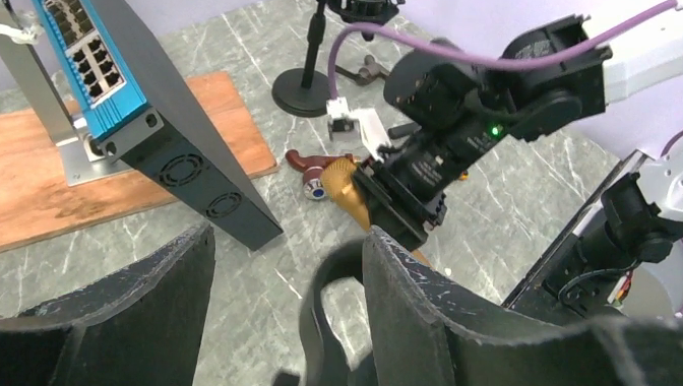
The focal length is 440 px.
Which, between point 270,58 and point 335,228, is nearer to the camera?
point 335,228

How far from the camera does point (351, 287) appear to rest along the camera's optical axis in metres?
0.542

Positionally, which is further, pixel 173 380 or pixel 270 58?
pixel 270 58

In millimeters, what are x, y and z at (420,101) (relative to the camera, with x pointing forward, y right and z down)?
(378, 66, -78)

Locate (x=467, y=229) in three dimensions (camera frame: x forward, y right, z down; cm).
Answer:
(63.1, 17.4, 5.0)

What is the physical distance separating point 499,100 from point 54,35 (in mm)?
360

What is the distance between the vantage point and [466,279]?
0.582 meters

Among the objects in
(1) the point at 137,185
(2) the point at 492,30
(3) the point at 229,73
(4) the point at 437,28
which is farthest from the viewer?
(4) the point at 437,28

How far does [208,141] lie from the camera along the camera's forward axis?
430mm

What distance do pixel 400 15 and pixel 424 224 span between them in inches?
25.93

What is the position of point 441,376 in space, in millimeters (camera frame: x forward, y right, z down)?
(65, 14, 26)

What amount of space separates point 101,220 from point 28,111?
224 mm

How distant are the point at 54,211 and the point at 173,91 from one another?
23.0 centimetres

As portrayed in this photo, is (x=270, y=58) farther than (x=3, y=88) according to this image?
Yes

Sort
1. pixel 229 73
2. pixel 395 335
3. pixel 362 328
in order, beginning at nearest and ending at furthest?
pixel 395 335 → pixel 362 328 → pixel 229 73

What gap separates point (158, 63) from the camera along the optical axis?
489mm

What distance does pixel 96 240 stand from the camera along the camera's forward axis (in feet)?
1.672

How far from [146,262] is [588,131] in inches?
36.02

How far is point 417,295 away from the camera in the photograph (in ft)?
0.291

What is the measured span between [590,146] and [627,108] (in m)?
0.088

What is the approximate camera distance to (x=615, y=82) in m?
0.350

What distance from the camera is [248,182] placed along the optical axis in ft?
1.720

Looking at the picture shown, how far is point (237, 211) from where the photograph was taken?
433 millimetres
